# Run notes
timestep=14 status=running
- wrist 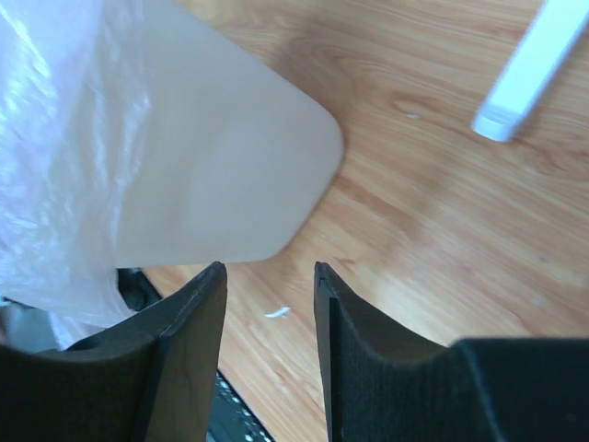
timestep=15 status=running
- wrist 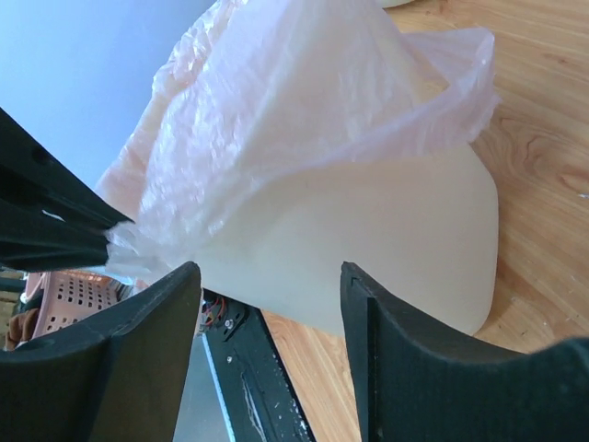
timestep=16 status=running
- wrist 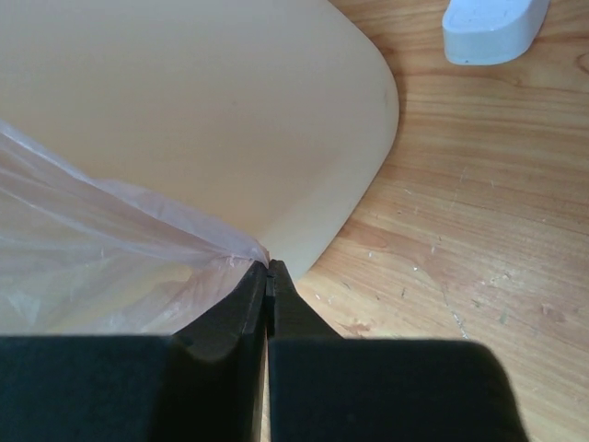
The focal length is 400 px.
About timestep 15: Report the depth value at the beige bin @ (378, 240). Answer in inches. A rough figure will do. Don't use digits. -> Fourteen inches
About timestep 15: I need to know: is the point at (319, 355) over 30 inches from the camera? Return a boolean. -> False
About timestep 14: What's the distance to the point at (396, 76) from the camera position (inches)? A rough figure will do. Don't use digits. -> Fifteen inches
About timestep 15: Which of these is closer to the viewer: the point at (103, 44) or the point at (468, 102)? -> The point at (468, 102)
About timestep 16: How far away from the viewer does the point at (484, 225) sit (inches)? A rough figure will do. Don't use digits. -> Seven inches
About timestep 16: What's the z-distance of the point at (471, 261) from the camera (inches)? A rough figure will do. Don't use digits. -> Seven inches
